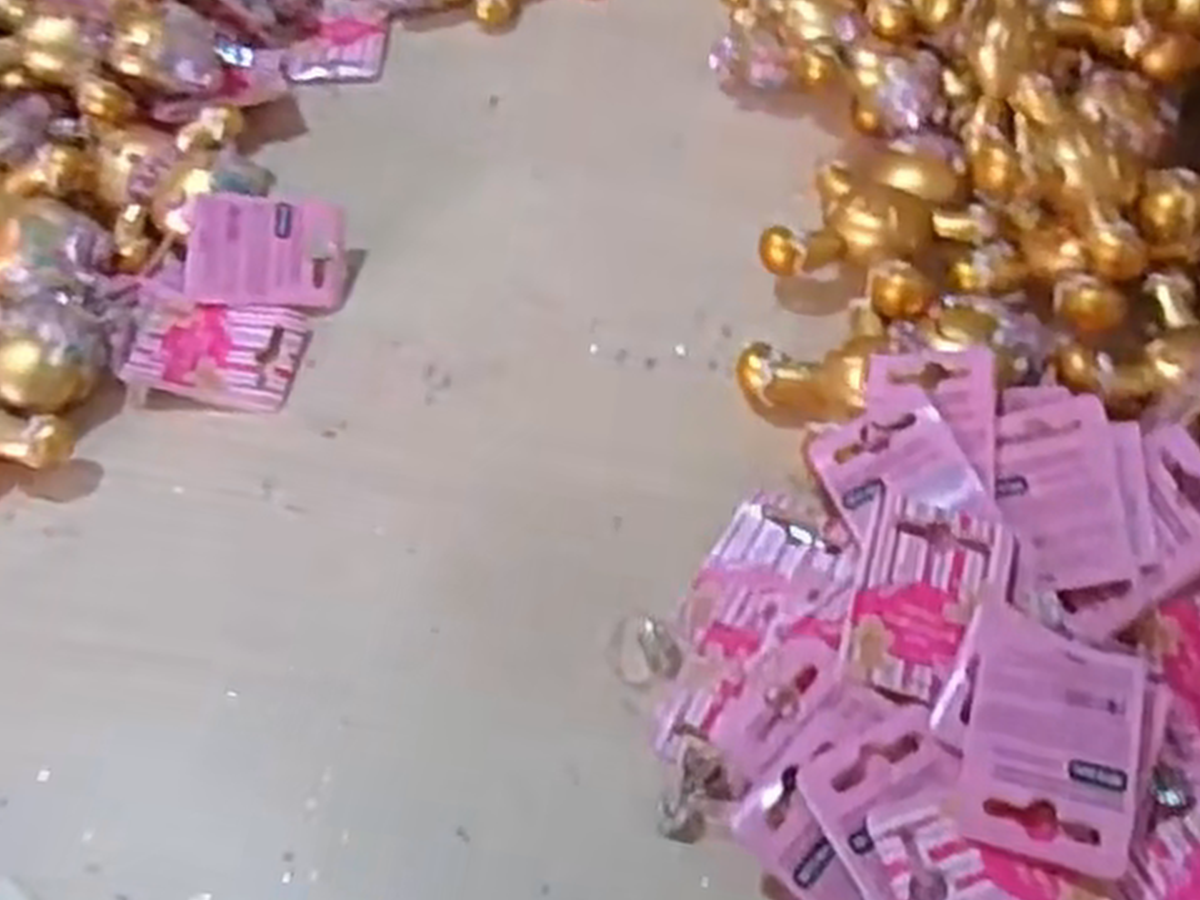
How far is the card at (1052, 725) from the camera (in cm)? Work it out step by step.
Edges: (1045, 627), (1047, 865)
Actual size ≈ 6.7 cm
Apparent size = √((1047 - 1045)² + (865 - 627)²) = 238 px
Focal length ≈ 1260 px
Distance = focal length × actual size / apparent size = 1260 × 6.7 / 238 = 35.5 cm
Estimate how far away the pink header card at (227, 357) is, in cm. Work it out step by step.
Edges: (131, 335), (301, 368)
Actual size ≈ 6.8 cm
Apparent size = √((301 - 131)² + (368 - 335)²) = 173 px
Distance = focal length × actual size / apparent size = 1260 × 6.8 / 173 = 49.5 cm
